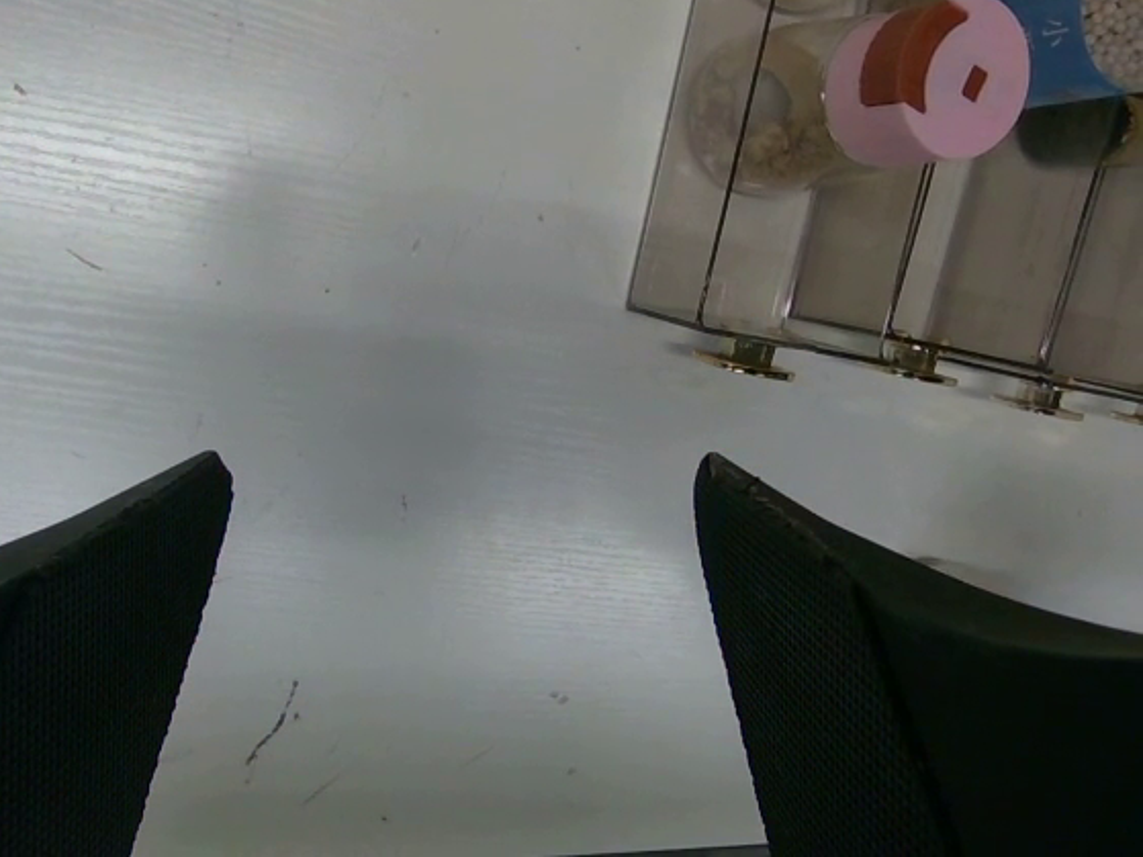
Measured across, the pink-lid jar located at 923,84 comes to 49 mm.
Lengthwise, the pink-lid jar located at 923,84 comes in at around 118 mm.
